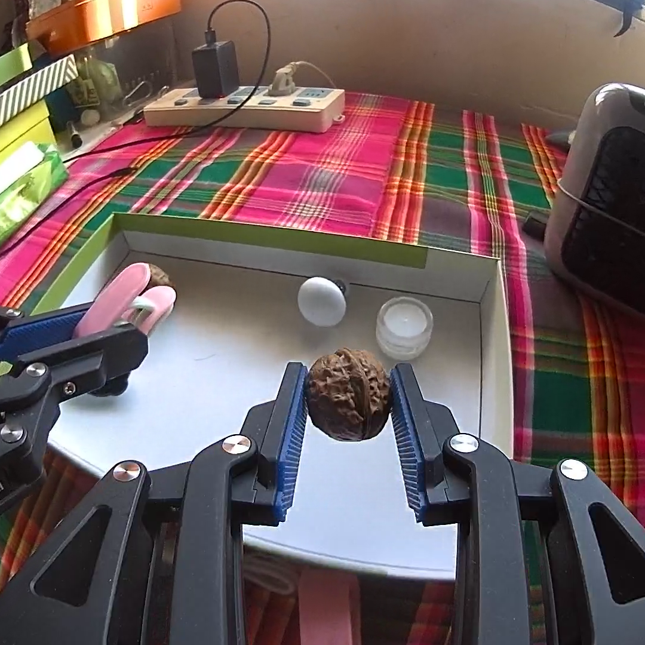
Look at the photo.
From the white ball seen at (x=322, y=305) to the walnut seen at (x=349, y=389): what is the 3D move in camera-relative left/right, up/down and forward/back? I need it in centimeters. right: 1.2 centimeters, down: 2.0 centimeters, back: 7.3 centimeters
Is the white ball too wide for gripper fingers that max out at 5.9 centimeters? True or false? false
